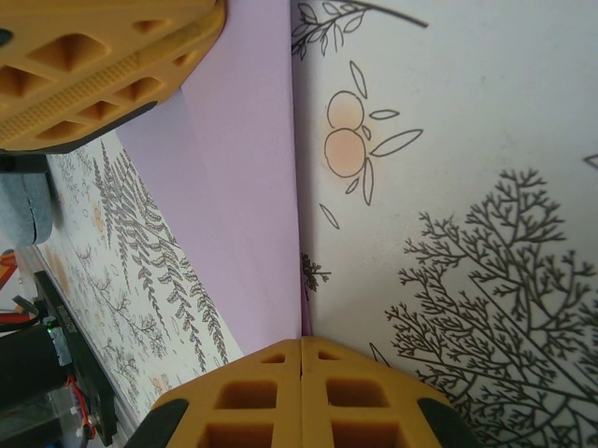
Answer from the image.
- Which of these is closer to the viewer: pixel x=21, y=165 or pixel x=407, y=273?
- Pixel x=407, y=273.
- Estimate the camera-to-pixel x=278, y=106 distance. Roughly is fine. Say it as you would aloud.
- Three inches.
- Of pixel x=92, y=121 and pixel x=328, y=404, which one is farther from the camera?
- Pixel x=92, y=121.
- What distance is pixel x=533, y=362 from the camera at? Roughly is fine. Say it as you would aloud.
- Two inches.
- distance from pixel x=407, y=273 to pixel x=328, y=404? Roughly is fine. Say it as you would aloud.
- One inch.
